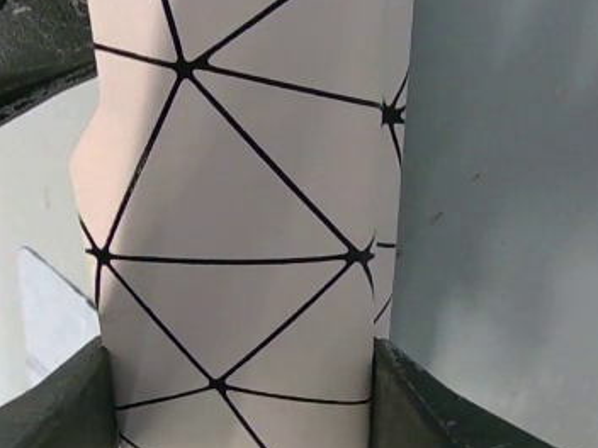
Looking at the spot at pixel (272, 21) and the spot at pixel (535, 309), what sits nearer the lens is the spot at pixel (272, 21).
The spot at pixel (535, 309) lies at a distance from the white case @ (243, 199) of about 76 millimeters.
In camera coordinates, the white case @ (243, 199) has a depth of 115 millimeters.
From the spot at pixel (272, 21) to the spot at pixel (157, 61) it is 20 millimeters.
